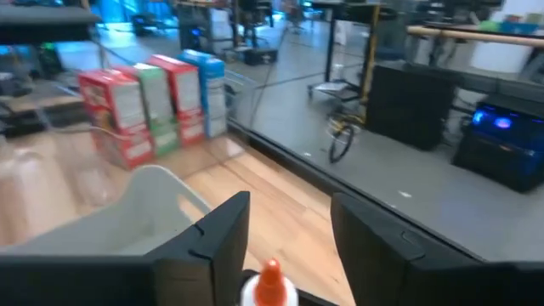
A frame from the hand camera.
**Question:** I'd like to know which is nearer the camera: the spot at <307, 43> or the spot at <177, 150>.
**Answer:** spot at <177, 150>

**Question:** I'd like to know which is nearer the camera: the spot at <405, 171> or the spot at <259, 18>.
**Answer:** spot at <405, 171>

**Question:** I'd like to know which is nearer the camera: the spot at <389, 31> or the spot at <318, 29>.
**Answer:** spot at <389, 31>

